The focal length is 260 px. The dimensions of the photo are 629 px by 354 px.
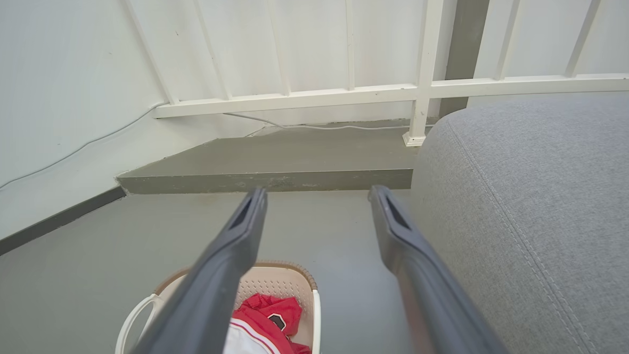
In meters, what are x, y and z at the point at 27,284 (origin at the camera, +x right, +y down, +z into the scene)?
(-0.759, 0.287, 0.639)

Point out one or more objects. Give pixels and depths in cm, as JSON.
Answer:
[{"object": "basket", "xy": [283, 286], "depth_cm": 47.9}]

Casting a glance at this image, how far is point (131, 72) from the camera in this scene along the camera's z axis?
2.533 ft

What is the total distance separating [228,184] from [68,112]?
1.638ft

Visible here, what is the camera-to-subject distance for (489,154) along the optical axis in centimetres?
33.1

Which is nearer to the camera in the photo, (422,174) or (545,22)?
(422,174)

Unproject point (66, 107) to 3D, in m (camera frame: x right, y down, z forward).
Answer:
(-0.715, -0.199, 0.708)

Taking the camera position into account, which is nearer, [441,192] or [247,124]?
[441,192]

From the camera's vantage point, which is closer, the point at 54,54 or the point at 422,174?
the point at 422,174

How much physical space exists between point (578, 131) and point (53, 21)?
109.7cm

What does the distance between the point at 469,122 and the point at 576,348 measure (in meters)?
0.311

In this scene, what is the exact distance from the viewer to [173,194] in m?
0.886

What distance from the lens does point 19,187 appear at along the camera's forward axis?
71.4 centimetres

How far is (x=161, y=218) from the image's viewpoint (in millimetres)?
797

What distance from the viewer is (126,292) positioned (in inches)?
23.64

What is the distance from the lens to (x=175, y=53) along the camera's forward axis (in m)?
0.822

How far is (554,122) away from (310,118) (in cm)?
81.0

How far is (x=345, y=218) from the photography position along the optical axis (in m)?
0.712
